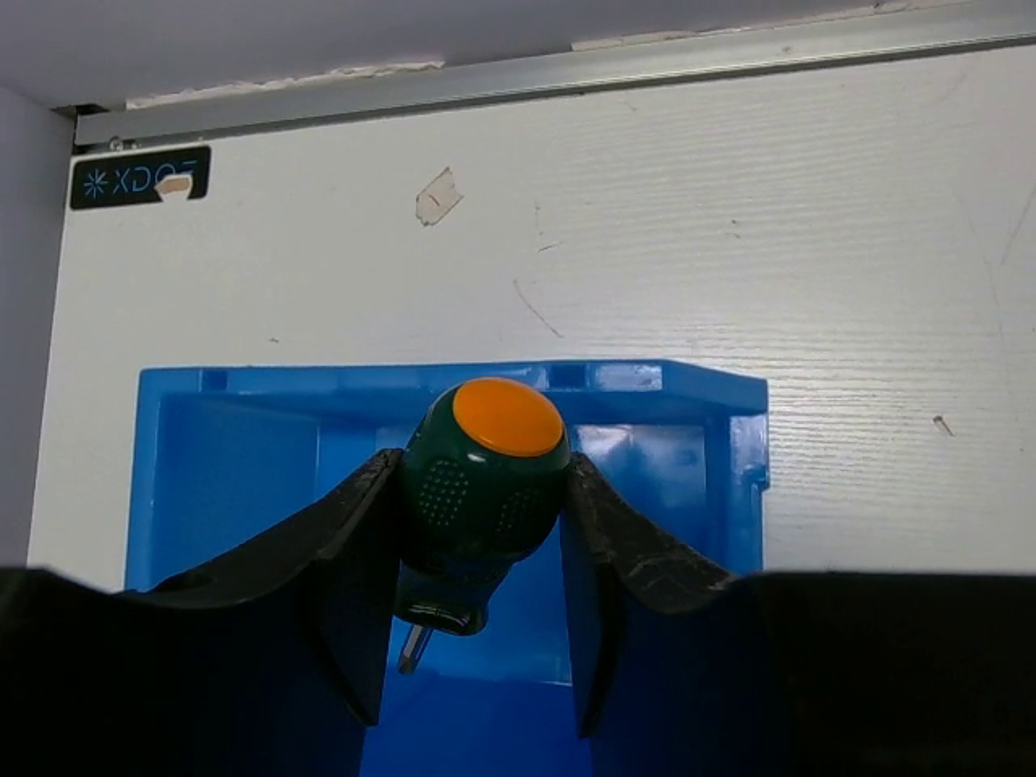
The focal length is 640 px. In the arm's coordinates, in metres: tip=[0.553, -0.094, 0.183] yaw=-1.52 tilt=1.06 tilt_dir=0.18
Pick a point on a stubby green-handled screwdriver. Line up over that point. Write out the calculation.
Stubby green-handled screwdriver: pixel (488, 454)
Where the gripper would land: (483, 466)
Error right in the picture ≈ 0.009 m
Error up in the picture ≈ 0.001 m
Picture right, in the arm's axes = (cos(yaw), sin(yaw)) = (cos(-1.52), sin(-1.52)) = (0.051, -0.999)
Picture up, in the arm's axes = (-sin(yaw), cos(yaw)) = (0.999, 0.051)
Move = error right · picture right + error up · picture up = 0.009 · (0.051, -0.999) + 0.001 · (0.999, 0.051) = (0.001, -0.009) m
Target = tip + move = (0.553, -0.094) + (0.001, -0.009) = (0.554, -0.103) m
Length of the move = √(0.001² + (-0.009)²) = 0.009 m
Lined up to begin with (within 0.02 m)? 0.009 < 0.02, so yes
